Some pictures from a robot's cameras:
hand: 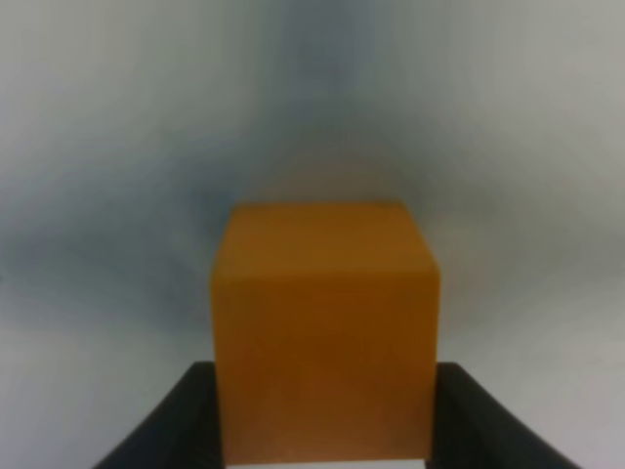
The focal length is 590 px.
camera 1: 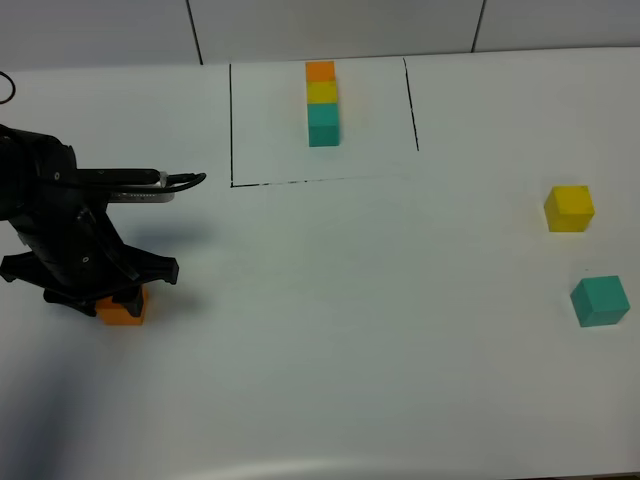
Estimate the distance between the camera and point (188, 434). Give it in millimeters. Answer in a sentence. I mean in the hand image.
The camera is 92 mm from point (188, 434).
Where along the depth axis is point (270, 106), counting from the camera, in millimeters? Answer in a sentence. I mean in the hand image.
I'd say 134 mm.
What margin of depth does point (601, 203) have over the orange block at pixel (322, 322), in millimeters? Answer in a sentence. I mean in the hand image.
The gap is 38 mm.
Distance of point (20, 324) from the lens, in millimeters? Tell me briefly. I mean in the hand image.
About 152 mm from the camera.
